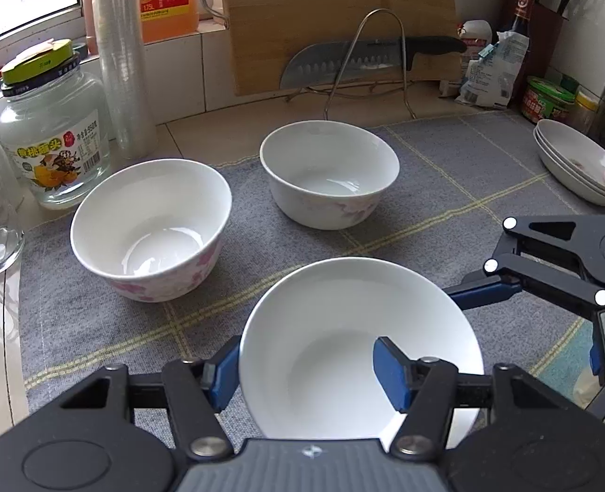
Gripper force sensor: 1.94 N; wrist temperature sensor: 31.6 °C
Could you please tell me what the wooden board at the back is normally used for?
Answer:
It is normally used as a surface for cutting and chopping food.
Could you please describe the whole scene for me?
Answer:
This is a kitchen counter partly covered by a grey plaid cloth, with three white bowls on it and a black and blue gripper close to the nearest bowl. A glass jar with a green lid stands on the left, and a wooden board and a large knife are at the back. Stacked white dishes and some packets and jars are on the right, where part of another robot arm or gripper also reaches in.
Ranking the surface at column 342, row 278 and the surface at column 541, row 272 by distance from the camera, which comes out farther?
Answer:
the surface at column 342, row 278
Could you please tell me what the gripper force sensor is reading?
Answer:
The gripper force sensor is reading 1.94 N.
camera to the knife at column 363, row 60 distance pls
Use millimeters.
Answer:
364 mm
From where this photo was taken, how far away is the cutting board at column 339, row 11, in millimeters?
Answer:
332 mm
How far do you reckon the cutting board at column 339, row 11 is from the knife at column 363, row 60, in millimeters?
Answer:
67 mm
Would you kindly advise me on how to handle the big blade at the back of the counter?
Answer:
Please hold it only by its black handle and keep the sharp edge pointed away from people.
